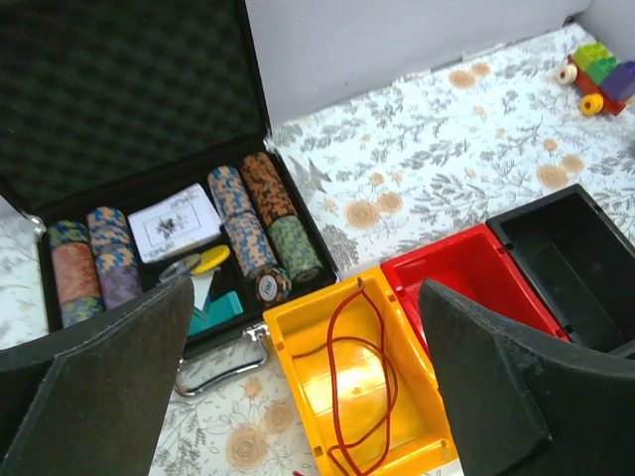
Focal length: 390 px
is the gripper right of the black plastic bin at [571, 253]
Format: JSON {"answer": false}
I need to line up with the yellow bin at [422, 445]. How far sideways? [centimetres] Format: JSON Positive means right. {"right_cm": 10.0}
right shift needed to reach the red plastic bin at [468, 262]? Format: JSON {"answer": true}
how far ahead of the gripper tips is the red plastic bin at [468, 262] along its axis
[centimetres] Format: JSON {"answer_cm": 17.5}
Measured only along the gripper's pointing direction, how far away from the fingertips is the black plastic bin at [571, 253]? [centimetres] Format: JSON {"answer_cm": 19.4}
